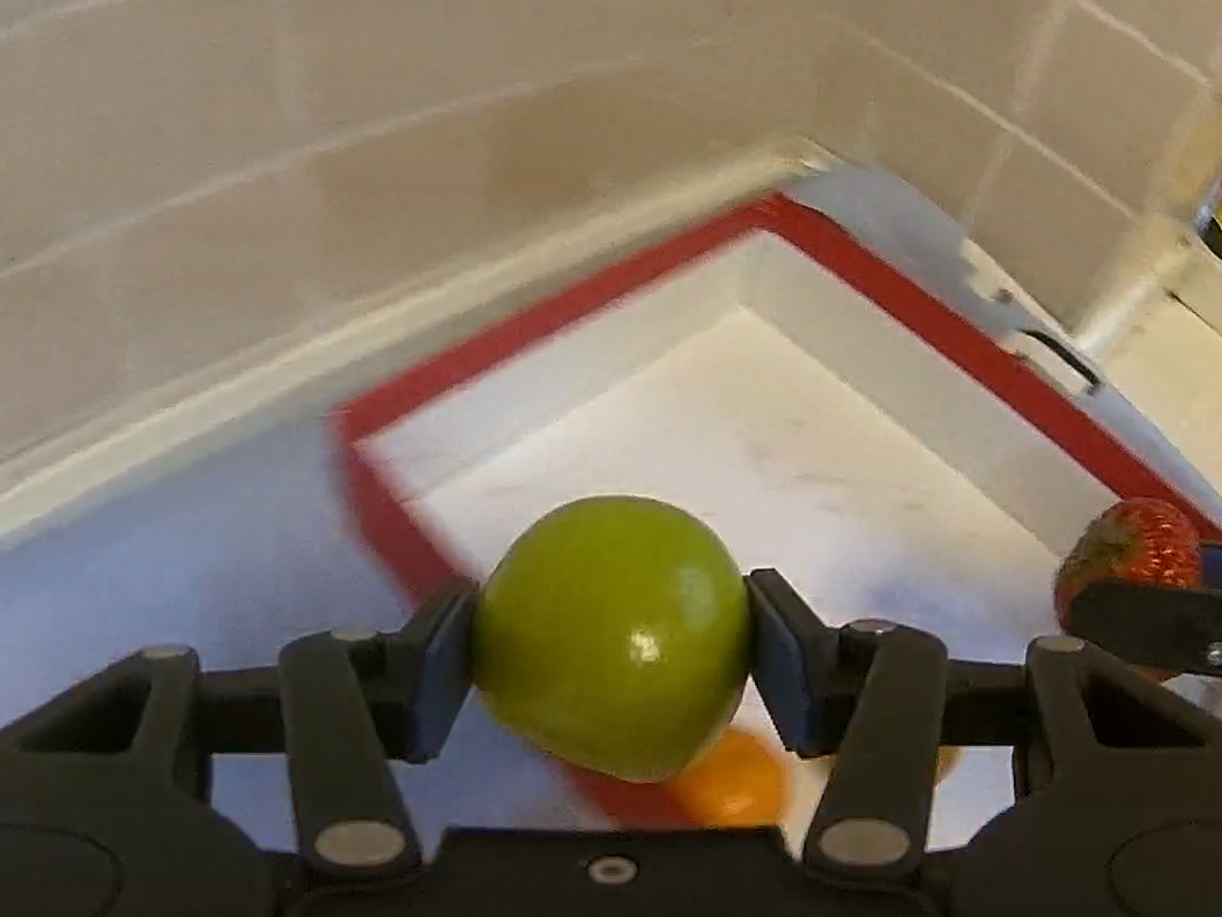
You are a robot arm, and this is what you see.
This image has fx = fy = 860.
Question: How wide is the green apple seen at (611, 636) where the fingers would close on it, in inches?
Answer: ~2in

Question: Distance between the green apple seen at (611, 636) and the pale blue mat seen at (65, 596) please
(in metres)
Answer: ~0.23m

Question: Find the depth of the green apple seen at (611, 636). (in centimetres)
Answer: ~12cm

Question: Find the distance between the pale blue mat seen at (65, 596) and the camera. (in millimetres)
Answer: ~251mm

